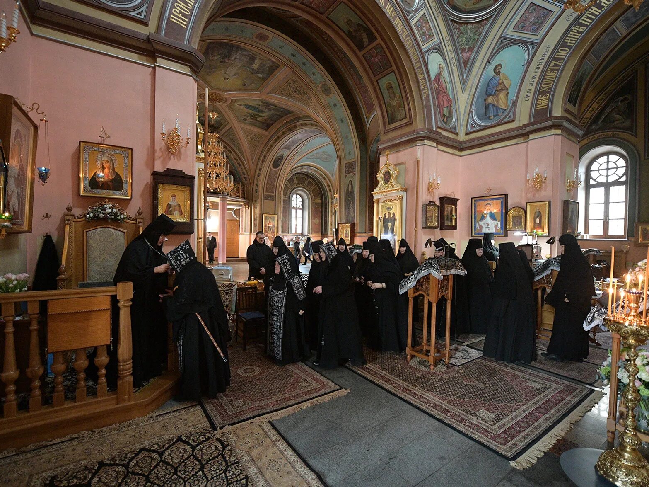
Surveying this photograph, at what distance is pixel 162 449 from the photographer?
293cm

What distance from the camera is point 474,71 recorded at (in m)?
11.5

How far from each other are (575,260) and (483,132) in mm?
7820

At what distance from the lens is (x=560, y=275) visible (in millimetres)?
5516

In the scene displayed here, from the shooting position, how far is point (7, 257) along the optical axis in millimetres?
3943

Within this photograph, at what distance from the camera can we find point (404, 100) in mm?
10877

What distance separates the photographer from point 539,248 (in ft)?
31.7

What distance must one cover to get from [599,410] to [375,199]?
905cm

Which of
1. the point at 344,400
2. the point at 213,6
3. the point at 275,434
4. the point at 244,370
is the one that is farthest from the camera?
the point at 213,6

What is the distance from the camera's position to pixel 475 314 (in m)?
7.28

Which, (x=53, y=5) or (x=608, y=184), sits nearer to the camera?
(x=53, y=5)

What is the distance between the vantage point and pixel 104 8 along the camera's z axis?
535 cm

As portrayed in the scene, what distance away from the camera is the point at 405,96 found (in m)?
10.8

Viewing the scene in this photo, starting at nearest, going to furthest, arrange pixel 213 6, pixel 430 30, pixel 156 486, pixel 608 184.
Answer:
pixel 156 486 < pixel 213 6 < pixel 430 30 < pixel 608 184

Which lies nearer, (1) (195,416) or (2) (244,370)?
(1) (195,416)

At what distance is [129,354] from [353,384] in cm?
280

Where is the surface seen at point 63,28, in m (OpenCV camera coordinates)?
(-4.27, -3.51, 5.06)

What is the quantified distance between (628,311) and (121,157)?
6.88m

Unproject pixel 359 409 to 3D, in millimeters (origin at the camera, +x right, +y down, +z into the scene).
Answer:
(396, 1933, 3794)

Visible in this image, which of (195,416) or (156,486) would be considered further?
(195,416)

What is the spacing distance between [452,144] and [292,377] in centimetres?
1042

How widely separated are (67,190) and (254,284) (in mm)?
3630

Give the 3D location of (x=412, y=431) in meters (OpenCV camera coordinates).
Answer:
(0.90, 1.94, 3.40)
